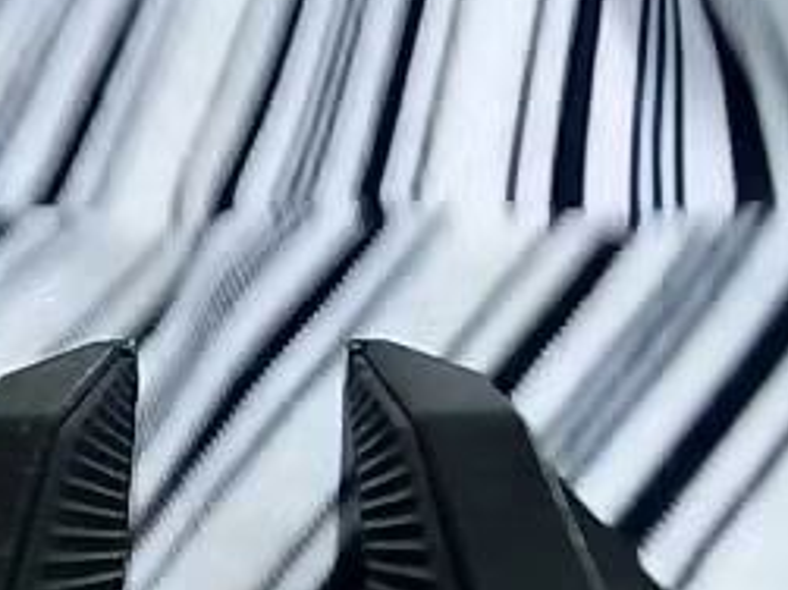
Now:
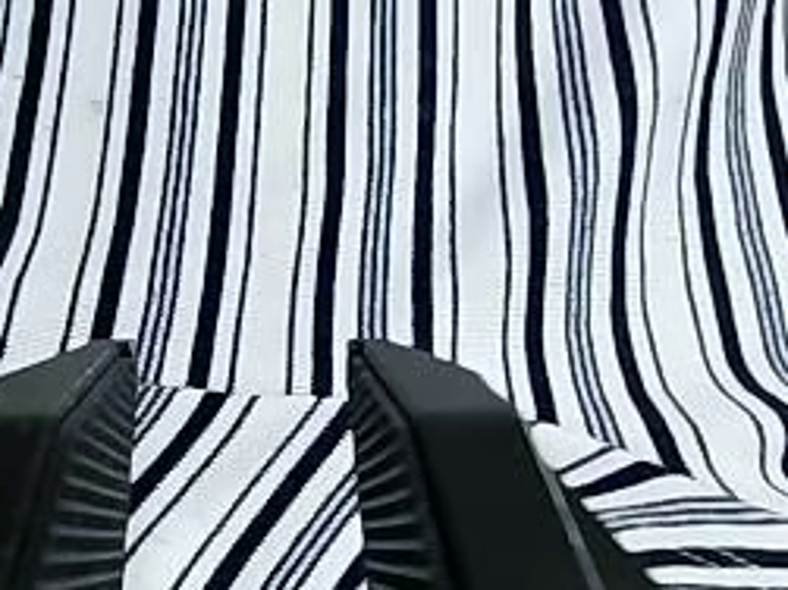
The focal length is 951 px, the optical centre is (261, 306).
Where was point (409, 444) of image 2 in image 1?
on the gripper
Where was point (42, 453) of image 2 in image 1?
on the gripper
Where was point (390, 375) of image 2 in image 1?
on the gripper
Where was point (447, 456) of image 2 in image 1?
on the gripper
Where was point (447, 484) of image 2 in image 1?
on the gripper
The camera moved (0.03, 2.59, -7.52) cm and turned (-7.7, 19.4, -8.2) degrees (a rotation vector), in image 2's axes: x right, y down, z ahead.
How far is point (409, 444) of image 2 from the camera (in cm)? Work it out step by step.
Match in image 1: it moves with the camera, so can't triangulate
Estimated depth ≈ 7.5 cm
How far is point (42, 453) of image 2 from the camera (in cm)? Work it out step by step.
Match in image 1: it moves with the camera, so can't triangulate
Estimated depth ≈ 7.4 cm
